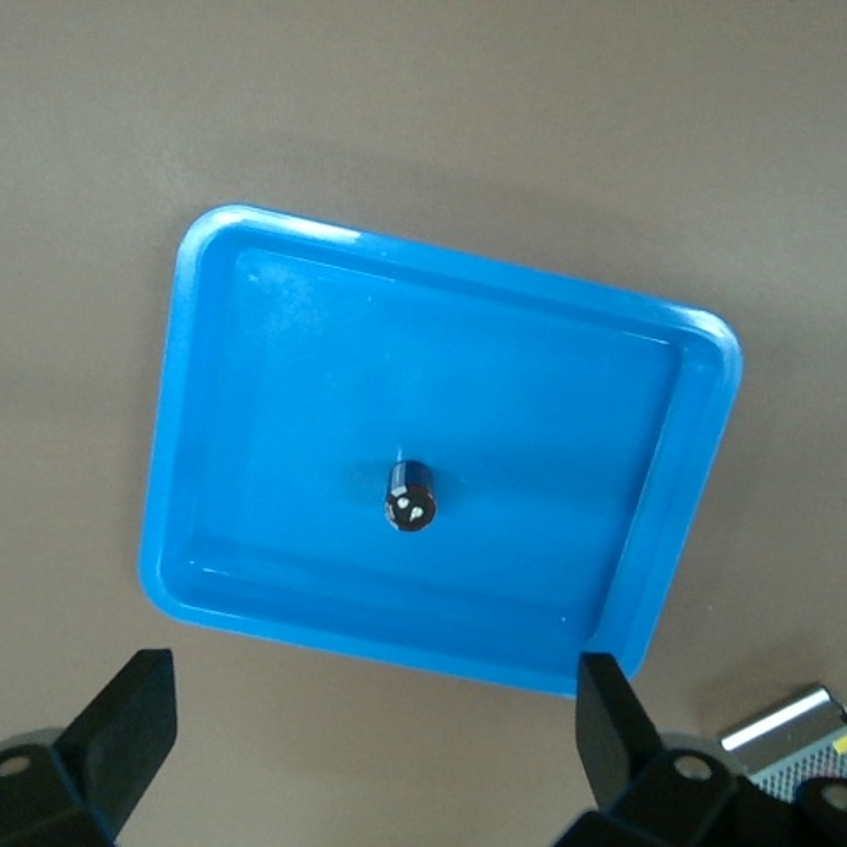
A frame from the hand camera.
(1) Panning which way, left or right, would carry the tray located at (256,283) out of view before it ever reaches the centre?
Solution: Right.
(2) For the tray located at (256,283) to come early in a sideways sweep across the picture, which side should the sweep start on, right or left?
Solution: Left.
